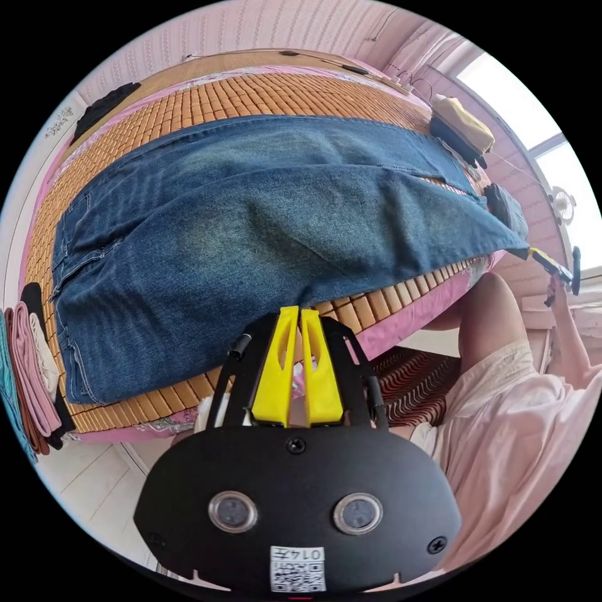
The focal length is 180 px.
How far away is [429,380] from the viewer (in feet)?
0.983

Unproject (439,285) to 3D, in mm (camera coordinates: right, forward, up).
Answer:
(217, 229, 34)

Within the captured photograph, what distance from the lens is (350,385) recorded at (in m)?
0.071

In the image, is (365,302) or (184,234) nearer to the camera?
(184,234)

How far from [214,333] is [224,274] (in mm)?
55

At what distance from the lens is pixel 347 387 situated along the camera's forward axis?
0.229 ft

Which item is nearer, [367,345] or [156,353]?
[156,353]

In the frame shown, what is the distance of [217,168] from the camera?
0.161m

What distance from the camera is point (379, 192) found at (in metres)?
0.180

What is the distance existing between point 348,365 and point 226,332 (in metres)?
0.120

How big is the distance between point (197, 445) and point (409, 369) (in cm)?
46.3

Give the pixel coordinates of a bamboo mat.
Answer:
[251, 95]

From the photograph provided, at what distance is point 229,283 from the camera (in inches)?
5.86

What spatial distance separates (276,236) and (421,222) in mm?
199

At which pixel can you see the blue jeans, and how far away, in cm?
(251, 232), 15.5 cm

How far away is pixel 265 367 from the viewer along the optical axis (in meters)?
0.078

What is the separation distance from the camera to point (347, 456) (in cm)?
4.1

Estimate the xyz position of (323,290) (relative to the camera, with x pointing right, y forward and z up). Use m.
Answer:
(0.022, 0.179, 0.017)
